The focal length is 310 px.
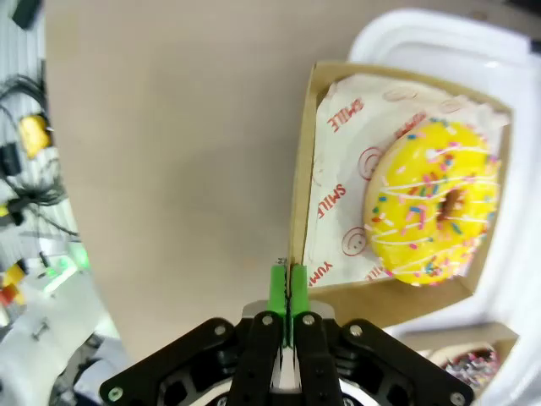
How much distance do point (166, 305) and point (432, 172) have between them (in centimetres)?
26.8

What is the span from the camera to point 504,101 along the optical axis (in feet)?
0.553

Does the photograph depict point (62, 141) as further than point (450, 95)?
Yes

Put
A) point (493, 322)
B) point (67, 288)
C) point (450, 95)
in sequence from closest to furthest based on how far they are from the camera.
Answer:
point (450, 95), point (493, 322), point (67, 288)

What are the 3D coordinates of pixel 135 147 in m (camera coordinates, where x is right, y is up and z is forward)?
(-0.112, 0.050, 0.226)

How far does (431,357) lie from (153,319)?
0.299 m

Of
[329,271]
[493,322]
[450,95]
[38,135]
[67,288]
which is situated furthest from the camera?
[67,288]

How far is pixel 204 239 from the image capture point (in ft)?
0.825

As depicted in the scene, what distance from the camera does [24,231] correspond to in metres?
0.479

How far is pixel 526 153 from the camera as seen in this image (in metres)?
0.181

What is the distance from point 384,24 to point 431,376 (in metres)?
0.174

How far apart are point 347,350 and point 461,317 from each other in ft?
0.755

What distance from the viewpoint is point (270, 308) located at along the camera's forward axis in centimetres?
11.4

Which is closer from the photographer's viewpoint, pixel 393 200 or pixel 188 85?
pixel 393 200

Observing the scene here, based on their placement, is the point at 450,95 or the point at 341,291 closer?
the point at 450,95

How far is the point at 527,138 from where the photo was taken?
0.177 metres

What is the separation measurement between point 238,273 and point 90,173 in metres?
0.163

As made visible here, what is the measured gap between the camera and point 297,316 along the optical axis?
0.107 meters

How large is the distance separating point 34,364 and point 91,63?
425 millimetres

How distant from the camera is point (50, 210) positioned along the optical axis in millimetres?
451

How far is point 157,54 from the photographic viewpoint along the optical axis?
0.637 feet

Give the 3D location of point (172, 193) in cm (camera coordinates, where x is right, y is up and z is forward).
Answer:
(-8.3, 1.3, 23.8)

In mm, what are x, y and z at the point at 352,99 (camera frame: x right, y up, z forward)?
(41, 58, 151)
